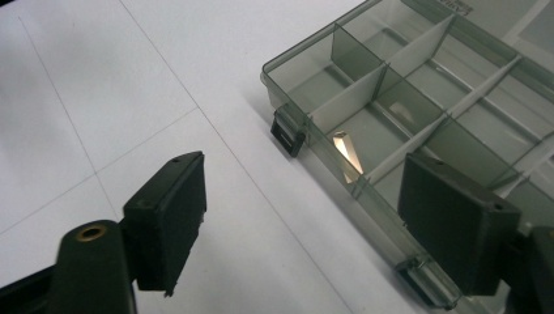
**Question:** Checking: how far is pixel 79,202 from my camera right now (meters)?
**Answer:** 0.206 meters

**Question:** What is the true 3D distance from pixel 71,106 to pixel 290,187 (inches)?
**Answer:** 7.9 inches

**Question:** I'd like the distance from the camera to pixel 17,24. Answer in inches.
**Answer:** 11.3 inches

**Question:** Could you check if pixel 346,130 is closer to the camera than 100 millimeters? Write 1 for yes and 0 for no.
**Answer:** 0

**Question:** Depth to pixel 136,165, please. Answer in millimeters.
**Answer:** 214 millimeters

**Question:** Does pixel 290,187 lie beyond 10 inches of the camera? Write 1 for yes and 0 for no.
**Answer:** 0

